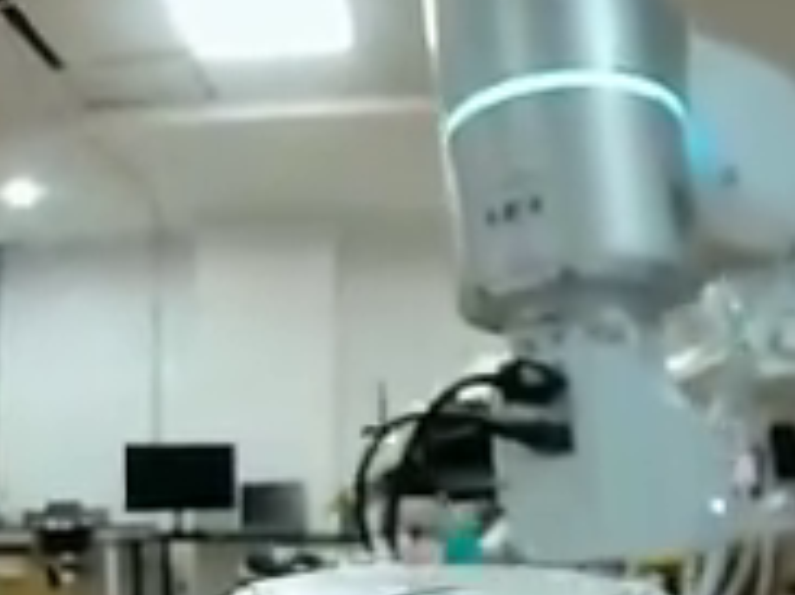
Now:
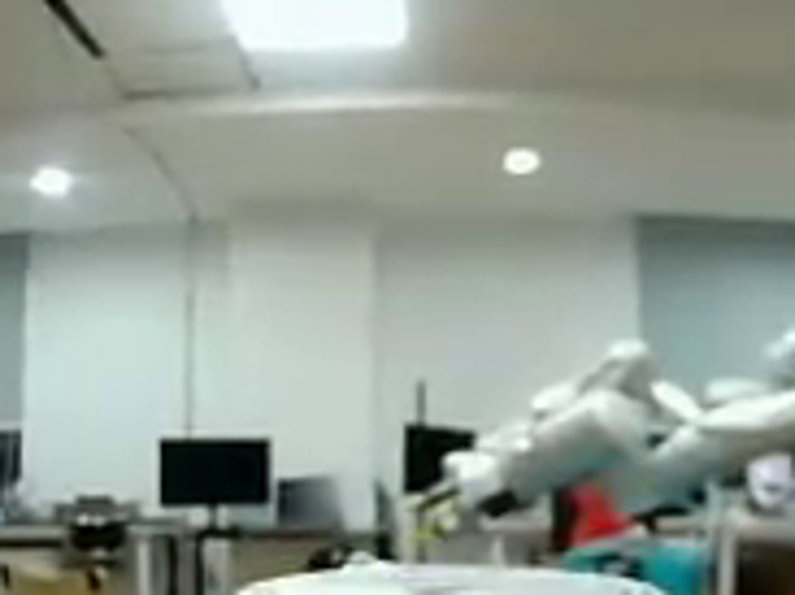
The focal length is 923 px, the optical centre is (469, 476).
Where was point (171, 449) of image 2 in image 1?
[137, 455]
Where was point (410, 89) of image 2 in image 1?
[359, 94]
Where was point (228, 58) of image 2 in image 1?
[182, 68]
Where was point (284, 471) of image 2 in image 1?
[248, 475]
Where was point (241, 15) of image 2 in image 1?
[192, 25]
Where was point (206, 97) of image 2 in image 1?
[164, 107]
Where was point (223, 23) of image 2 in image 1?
[176, 34]
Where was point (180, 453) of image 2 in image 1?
[146, 459]
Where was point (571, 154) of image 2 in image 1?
hidden
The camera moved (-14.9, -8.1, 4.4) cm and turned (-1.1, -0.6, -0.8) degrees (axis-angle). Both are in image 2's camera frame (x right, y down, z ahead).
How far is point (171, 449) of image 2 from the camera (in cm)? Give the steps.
Match in image 1: (137, 455)
Lens distortion: too large to triangulate
Estimated depth ≈ 444.5 cm
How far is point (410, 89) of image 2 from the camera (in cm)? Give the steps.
Match in image 1: (359, 94)
Lens distortion: too large to triangulate
Estimated depth ≈ 355.9 cm
